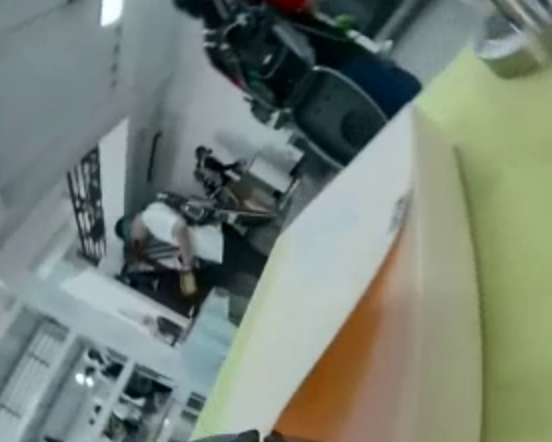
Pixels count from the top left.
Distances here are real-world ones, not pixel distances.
Q: Measure point (121, 27) to point (125, 101), straight line.
A: ~0.88m
Q: Guess how far point (125, 101) is from the lens.
A: ~3.34m
Q: distance camera point (111, 119)
A: ~3.14m
Q: Taking 1m as the threshold, is point (39, 197) beyond it from the camera?
A: Yes
Q: how far away is point (259, 193) from the camera in this shot
A: ~4.96m
Q: Find the depth of point (59, 113).
A: ~2.53m
